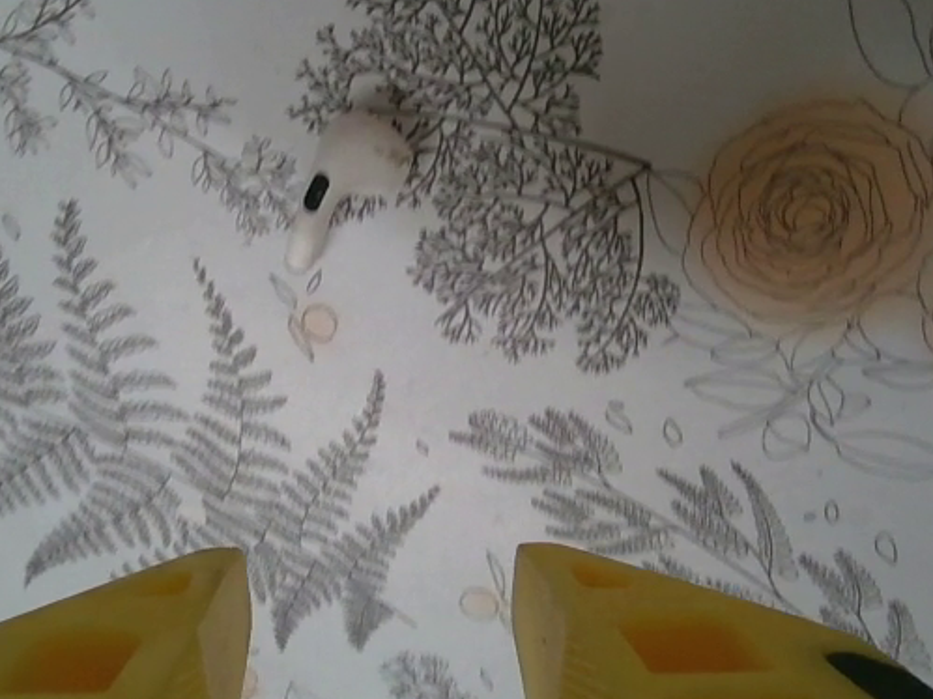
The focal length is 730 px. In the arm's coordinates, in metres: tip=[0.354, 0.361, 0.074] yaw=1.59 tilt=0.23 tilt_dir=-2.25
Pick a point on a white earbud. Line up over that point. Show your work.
White earbud: pixel (363, 159)
Spot straight below the gripper: (427, 396)
Gap right in the picture ≈ -0.010 m
Gap up in the picture ≈ 0.048 m
Picture right, in the arm's axes = (cos(yaw), sin(yaw)) = (cos(1.59), sin(1.59)) = (-0.019, 1.000)
Picture up, in the arm's axes = (-sin(yaw), cos(yaw)) = (-1.000, -0.019)
Move = gap right × picture right + gap up × picture up = -0.010 × (-0.019, 1.000) + 0.048 × (-1.000, -0.019) = (-0.048, -0.011) m
Goal = tip + move = (0.354, 0.361) + (-0.048, -0.011) = (0.306, 0.350) m
Length of the move = √((-0.048)² + (-0.011)²) = 0.049 m
Lined up before the move (within 0.02 m)? 0.049 ≥ 0.02, so no
